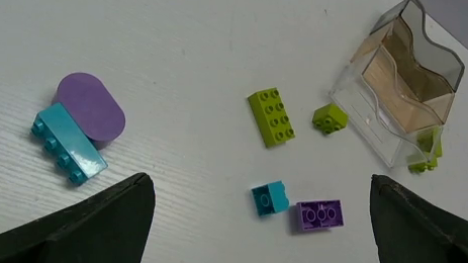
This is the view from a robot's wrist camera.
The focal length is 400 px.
Compared with the cyan-blue two-by-four studded brick seen at 76,155, the lime green brick seen at 267,106 sits to the right in the photo.
In this photo, the way the cyan-blue two-by-four studded brick seen at 76,155 must go, left or right, to reach the purple brick seen at 320,214 is right.
Vertical direction in the photo, the lime green brick seen at 267,106 to the cyan-blue two-by-four studded brick seen at 76,155: down.
toward the cyan-blue two-by-four studded brick seen at 76,155, the camera-relative depth direction for the lime green brick seen at 267,106: closer
